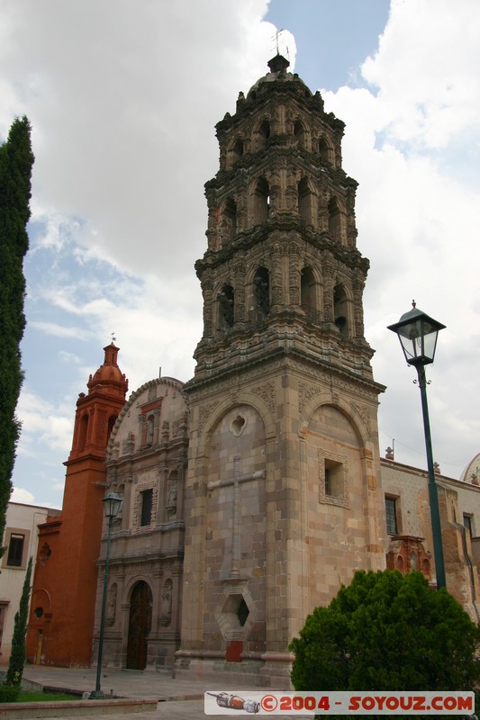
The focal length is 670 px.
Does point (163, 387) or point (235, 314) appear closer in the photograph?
point (235, 314)

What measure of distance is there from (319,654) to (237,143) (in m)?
23.8

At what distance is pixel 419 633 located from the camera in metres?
7.95

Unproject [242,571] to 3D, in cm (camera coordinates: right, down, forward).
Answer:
(8, 624, 1972)

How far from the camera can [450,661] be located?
7.89 metres

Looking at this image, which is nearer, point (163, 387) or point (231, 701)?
point (231, 701)

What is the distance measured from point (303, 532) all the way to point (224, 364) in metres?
6.84

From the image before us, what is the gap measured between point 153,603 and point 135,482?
5.48m

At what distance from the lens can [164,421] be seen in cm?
2778

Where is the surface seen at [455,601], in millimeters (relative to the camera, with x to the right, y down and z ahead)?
(2654, 2981, 8258)

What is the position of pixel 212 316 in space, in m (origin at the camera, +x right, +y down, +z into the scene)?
(-1.06, -1.65, 25.31)

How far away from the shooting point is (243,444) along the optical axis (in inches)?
839

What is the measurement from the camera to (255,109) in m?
27.5

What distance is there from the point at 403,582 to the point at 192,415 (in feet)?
51.9

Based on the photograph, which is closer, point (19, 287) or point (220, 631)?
point (19, 287)

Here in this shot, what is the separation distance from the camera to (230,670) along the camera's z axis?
19.0 metres

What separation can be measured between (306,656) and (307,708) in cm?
62

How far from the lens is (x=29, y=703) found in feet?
40.1

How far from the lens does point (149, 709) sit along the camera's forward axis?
13.8m

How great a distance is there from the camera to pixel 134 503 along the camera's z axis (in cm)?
2791

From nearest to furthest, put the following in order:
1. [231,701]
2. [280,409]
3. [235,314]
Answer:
[231,701]
[280,409]
[235,314]

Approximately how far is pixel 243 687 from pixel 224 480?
608cm

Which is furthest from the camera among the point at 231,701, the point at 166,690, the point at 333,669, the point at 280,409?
the point at 280,409
